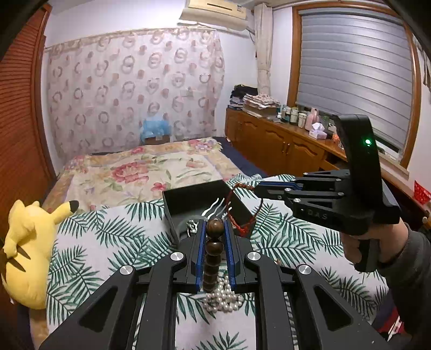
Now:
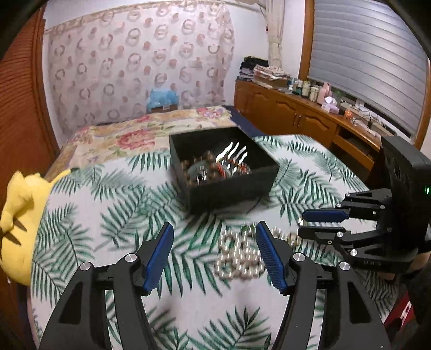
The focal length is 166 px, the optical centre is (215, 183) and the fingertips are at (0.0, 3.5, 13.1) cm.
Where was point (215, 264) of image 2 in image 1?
[203, 300]
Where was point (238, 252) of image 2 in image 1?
[221, 291]
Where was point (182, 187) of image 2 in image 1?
[175, 238]
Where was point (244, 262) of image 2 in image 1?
[226, 299]
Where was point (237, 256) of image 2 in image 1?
[220, 294]
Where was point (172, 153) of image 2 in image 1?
[165, 206]
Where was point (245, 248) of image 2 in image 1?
[226, 289]
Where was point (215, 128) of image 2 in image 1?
[202, 181]
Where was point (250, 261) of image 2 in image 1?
[230, 298]
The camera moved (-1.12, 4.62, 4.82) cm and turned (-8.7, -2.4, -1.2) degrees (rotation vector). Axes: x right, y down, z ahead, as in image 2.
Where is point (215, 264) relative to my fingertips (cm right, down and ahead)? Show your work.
Same point in image 1: (203, 300)
Lens distortion: too large to triangulate
Estimated depth ≈ 16.6 cm
Right of the camera ≈ 0.0 cm
Down from the camera ≈ 8.8 cm
Offset = (right, down, depth) − fingertips = (0.0, 8.8, 16.6) − (0.0, 3.5, 13.1) = (0.0, 5.3, 3.5) cm
Is that point where the fingertips would close? no
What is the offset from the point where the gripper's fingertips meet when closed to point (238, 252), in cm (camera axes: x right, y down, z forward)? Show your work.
Same point in image 1: (221, 291)
Lens distortion: significant, but it mostly cancels in the depth
Without the rotation = (221, 291) rotated by (8.7, 2.4, 1.2) degrees = (225, 258)
Disparity in x = 225 − 238 = -13 px
Pixels from centre = 225 − 215 = 10 px
Depth = (focal length × move right − pixels from centre × move ahead) ÷ disparity = (166 × (-1.12) − 10 × 4.82) ÷ (-13) = (-185.92 − 48.2) ÷ (-13) = -234.12 ÷ (-13) = 18.0 cm
Right of the camera ≈ 2.7 cm
Down from the camera ≈ 8.0 cm
Offset = (right, down, depth) − fingertips = (2.7, 8.0, 18.0) − (0.0, 3.5, 13.1) = (2.7, 4.5, 4.9) cm
Is that point where the fingertips would close? no
